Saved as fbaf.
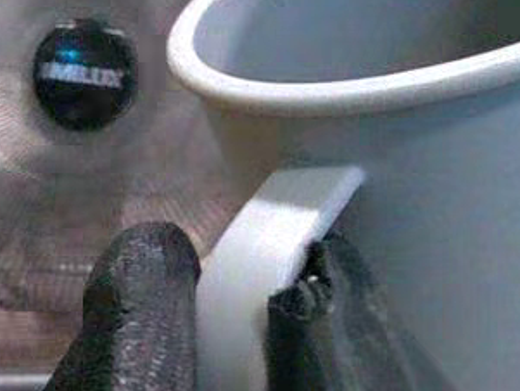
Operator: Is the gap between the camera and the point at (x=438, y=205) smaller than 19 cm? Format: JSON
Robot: {"value": true}
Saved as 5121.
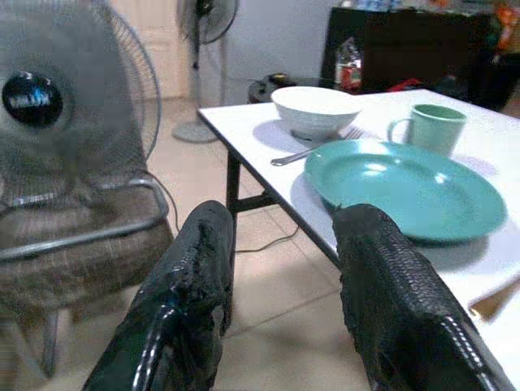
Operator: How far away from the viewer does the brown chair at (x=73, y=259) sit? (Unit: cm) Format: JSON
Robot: {"value_cm": 66}
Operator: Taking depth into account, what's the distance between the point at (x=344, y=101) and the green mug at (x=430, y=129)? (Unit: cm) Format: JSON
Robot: {"value_cm": 17}
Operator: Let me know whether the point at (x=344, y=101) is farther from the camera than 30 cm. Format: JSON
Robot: {"value": true}
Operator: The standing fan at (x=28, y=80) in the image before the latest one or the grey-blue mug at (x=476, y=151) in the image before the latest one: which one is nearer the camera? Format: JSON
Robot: {"value": "grey-blue mug"}
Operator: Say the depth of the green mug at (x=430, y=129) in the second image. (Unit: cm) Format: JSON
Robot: {"value_cm": 49}
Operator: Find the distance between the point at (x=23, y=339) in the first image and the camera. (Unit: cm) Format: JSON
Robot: {"value_cm": 64}
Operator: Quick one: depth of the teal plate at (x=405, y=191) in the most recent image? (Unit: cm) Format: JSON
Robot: {"value_cm": 44}
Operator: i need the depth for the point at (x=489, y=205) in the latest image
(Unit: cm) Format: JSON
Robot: {"value_cm": 38}
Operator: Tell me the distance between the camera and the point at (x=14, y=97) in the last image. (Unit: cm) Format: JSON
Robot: {"value_cm": 56}
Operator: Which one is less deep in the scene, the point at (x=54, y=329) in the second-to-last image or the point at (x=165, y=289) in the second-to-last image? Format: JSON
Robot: {"value": "point at (x=165, y=289) in the second-to-last image"}
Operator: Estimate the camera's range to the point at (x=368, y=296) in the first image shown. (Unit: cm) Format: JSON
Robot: {"value_cm": 8}
